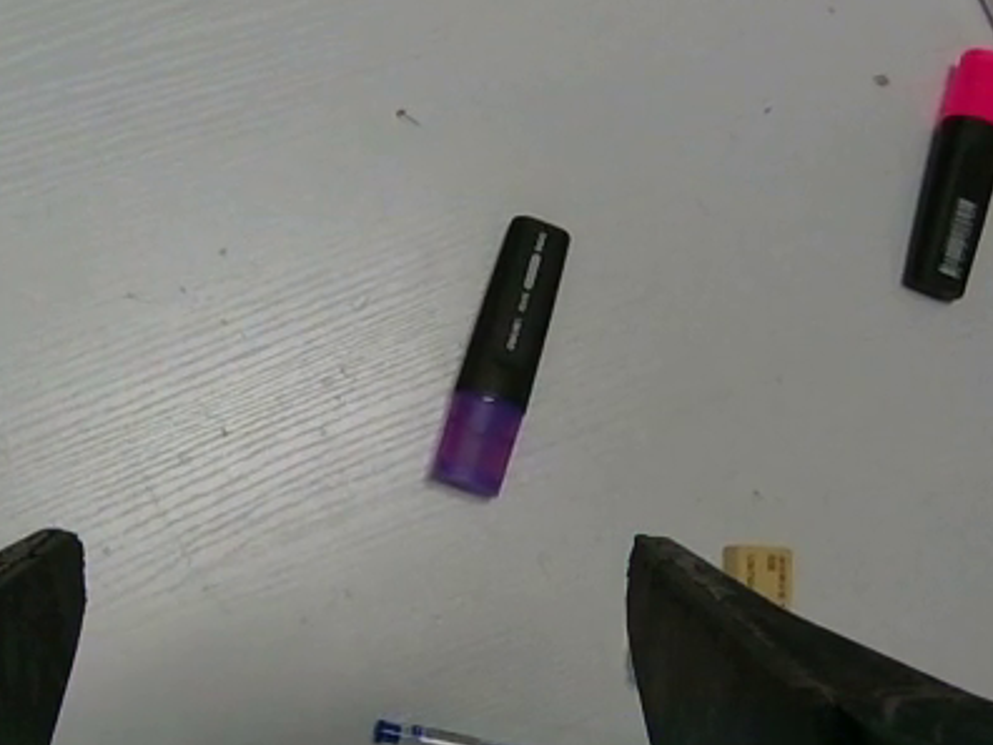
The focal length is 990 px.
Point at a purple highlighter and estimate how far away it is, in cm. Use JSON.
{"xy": [517, 304], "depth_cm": 36.2}
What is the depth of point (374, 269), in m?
0.370
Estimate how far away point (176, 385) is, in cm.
35.5
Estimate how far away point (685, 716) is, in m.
0.119
